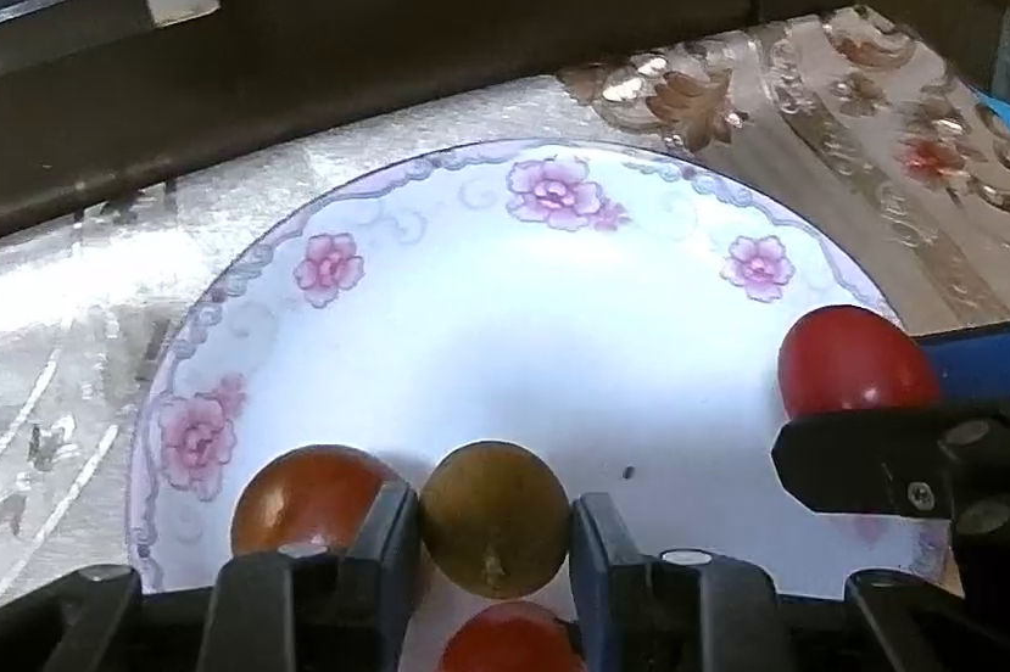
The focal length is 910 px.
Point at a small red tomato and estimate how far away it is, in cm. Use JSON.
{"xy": [846, 358], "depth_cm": 15.8}
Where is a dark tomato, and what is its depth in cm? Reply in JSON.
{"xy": [507, 671], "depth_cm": 15.9}
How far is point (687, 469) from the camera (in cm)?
20.9
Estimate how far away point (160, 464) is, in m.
0.19
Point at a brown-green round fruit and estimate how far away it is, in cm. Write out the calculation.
Location: (494, 500)
Endpoints: (492, 440), (499, 597)
Size in the image = √((499 − 492)² + (597 − 440)²) = 157 px
Actual size ≈ 2.7 cm
Depth = focal length × actual size / size in the image = 910 × 2.7 / 157 = 15.6 cm
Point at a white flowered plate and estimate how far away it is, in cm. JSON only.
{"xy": [596, 308], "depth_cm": 23.6}
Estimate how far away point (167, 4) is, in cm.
21.2
